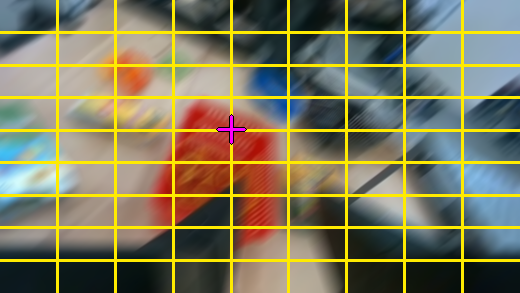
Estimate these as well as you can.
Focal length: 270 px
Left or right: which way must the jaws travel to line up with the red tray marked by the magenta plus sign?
Left for the red tray marked by the magenta plus sign.
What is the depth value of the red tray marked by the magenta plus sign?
I'd estimate 345 mm.
